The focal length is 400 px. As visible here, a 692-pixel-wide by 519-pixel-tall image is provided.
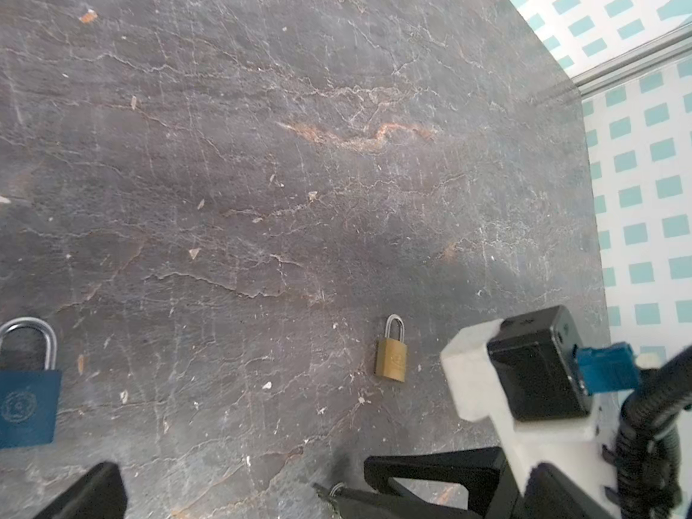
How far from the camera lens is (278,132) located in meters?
0.246

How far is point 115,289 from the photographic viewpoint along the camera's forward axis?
0.169 m

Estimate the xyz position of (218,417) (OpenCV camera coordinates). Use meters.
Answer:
(-0.062, 0.072, 0.192)

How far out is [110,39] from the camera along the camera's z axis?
184 mm

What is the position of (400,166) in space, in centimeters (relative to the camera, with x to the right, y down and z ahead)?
(4.3, -7.0, 33.0)

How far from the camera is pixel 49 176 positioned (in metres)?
0.158

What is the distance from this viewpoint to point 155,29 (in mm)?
200

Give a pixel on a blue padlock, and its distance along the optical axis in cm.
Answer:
[16, 407], 13.3 cm

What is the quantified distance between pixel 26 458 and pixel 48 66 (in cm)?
14.8

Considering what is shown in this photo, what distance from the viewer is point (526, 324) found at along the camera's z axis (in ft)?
0.512

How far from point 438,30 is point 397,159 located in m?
0.170

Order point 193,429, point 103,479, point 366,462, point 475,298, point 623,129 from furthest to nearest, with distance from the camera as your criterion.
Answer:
point 623,129 → point 475,298 → point 366,462 → point 193,429 → point 103,479

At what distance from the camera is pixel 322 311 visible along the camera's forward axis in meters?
0.248

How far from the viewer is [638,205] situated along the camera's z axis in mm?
680

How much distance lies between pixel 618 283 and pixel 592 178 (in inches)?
7.13

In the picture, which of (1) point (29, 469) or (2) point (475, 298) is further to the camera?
(2) point (475, 298)

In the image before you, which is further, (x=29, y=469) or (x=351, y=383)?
(x=351, y=383)

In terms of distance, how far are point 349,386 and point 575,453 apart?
13.5 centimetres
